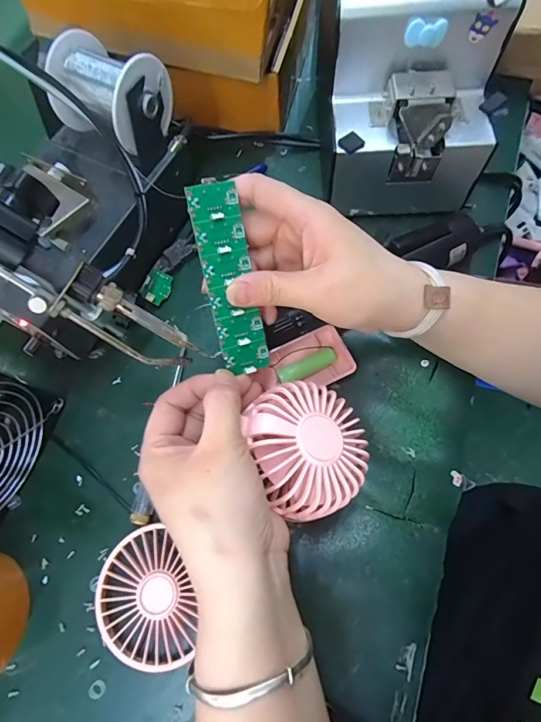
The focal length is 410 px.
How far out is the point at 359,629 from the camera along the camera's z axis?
273mm

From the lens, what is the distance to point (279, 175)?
0.413m

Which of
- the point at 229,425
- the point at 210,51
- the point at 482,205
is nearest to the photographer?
the point at 229,425

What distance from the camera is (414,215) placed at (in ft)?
1.265

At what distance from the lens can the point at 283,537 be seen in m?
0.231

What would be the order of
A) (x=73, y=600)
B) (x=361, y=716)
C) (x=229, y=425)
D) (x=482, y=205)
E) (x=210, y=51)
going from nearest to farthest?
(x=229, y=425) < (x=361, y=716) < (x=73, y=600) < (x=210, y=51) < (x=482, y=205)

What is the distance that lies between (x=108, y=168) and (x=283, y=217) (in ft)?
0.583

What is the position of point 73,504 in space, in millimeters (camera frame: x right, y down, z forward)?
(-152, 110, 314)

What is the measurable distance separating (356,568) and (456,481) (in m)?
0.096

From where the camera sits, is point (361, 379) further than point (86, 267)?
Yes

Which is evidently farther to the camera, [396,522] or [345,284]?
[396,522]

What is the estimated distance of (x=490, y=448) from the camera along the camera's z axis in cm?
99.7

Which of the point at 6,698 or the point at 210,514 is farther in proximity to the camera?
the point at 6,698

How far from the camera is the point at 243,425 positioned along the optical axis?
25.7cm

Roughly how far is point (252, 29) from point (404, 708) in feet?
1.632

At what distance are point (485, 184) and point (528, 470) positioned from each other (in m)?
0.827

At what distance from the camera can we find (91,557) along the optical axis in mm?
298

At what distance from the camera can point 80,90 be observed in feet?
0.967

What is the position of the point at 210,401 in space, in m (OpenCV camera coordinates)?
(-0.034, 0.023, 0.235)

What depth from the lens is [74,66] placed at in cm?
29.1

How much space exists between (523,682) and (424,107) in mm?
371

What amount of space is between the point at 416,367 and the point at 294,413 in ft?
0.429

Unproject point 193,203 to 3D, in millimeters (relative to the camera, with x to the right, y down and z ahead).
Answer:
(-45, -92, 238)
